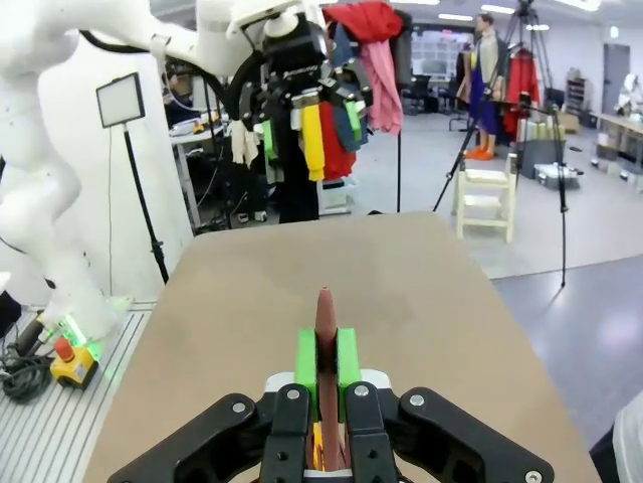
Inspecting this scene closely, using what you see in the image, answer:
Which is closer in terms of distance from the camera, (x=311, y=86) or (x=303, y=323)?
(x=311, y=86)

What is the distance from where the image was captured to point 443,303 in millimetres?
562

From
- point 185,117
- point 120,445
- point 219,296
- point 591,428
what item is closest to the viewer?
point 120,445

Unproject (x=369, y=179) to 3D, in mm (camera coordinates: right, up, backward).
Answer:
(486, 720, -3644)

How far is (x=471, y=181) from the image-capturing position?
233.5cm

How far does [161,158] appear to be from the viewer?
1.757m

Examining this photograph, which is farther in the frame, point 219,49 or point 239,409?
point 219,49

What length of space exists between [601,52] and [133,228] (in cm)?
825.5

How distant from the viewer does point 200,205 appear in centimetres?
344.5

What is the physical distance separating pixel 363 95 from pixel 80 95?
1429 millimetres

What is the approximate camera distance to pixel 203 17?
1.406 feet

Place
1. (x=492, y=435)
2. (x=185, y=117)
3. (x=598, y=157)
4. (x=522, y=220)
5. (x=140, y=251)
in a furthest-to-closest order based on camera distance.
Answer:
1. (x=598, y=157)
2. (x=185, y=117)
3. (x=522, y=220)
4. (x=140, y=251)
5. (x=492, y=435)

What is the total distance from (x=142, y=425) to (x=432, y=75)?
21.459 ft

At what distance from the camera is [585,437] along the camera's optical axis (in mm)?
1099

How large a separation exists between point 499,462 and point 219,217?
3.360m

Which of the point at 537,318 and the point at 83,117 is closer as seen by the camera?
the point at 83,117

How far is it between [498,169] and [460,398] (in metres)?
3.873

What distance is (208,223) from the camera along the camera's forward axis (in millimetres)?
3177

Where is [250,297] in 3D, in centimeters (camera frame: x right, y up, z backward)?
(-12.3, -8.1, -62.4)

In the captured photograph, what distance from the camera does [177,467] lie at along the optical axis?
78mm

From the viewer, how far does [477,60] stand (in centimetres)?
366.8

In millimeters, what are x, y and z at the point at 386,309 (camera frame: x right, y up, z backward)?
(102, -93, -565)

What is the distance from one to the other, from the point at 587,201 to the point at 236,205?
3467 millimetres
